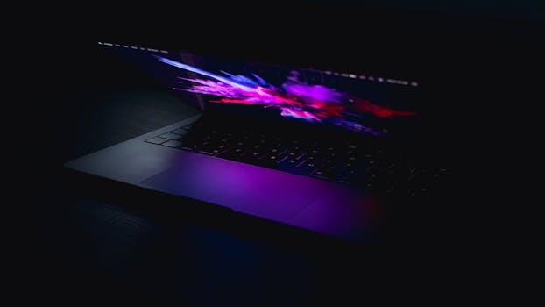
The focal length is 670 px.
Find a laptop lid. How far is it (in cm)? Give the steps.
Position in the image: (288, 94)
Opposite edges: (99, 44), (433, 117)
Size in the image = sqrt((433 - 99)^2 + (117 - 44)^2) = 342 px
Physical size ≈ 30.9 cm
Distance = focal length * physical size / size in the image = 670 * 30.9 / 342 = 60.5 cm
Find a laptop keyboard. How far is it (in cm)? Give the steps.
Position in the image: (309, 159)
Opposite edges: (146, 140), (438, 180)
Size in the image = sqrt((438 - 146)^2 + (180 - 140)^2) = 295 px
Physical size ≈ 26.0 cm
Distance = focal length * physical size / size in the image = 670 * 26.0 / 295 = 59.1 cm
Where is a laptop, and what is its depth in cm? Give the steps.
Position in the image: (280, 142)
Opposite edges: (70, 160), (443, 160)
Size in the image = 443 - 70 = 373 px
Physical size ≈ 32.6 cm
Distance = focal length * physical size / size in the image = 670 * 32.6 / 373 = 58.6 cm
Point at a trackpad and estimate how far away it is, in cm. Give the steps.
Position in the image: (237, 186)
Opposite edges: (144, 181), (315, 198)
Size in the image = sqrt((315 - 144)^2 + (198 - 181)^2) = 172 px
Physical size ≈ 14.0 cm
Distance = focal length * physical size / size in the image = 670 * 14.0 / 172 = 54.5 cm
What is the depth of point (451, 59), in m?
0.48
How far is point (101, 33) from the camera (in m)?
0.59
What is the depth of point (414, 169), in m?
0.56
